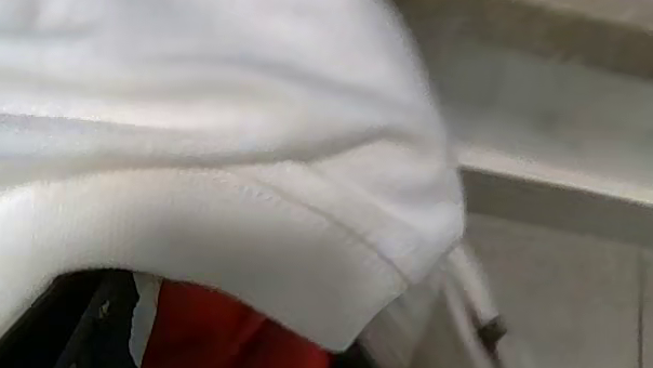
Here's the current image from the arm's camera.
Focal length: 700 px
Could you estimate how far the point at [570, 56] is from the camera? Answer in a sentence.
The distance between the camera and the point at [570, 56] comes out to 0.358 m.
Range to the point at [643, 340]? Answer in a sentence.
From the viewpoint of this photo, the point at [643, 340] is 0.542 m away.
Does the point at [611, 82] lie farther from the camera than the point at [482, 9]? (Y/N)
Y
